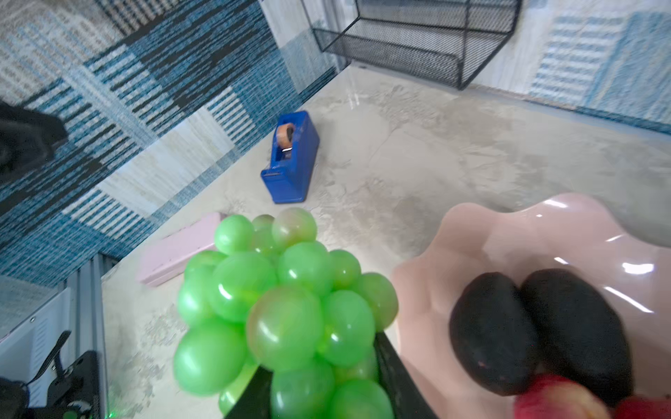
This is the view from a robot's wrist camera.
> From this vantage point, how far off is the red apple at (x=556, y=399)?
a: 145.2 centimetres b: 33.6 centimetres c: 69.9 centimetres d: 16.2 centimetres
d: 16.2 centimetres
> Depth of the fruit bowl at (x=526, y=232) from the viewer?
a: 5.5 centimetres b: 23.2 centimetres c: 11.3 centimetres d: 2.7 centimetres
b: 23.2 centimetres
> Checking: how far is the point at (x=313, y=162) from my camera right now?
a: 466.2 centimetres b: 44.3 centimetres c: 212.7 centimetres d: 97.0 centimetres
b: 44.3 centimetres
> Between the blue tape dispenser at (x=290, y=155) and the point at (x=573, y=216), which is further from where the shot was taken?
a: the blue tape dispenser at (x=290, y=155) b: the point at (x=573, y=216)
a: the blue tape dispenser at (x=290, y=155)
